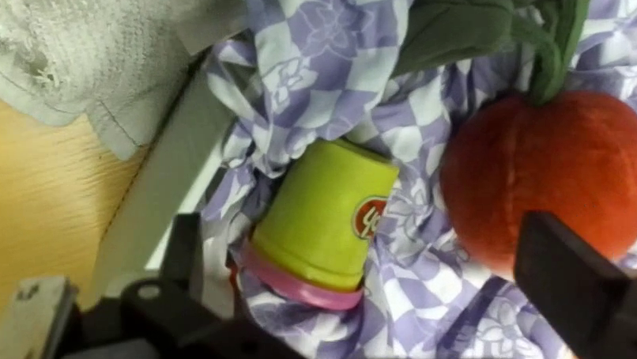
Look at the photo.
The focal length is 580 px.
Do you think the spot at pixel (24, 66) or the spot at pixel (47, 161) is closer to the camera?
The spot at pixel (24, 66)
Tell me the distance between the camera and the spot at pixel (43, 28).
About 23.9 cm
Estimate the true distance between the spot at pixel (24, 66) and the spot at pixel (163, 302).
About 21.4 cm
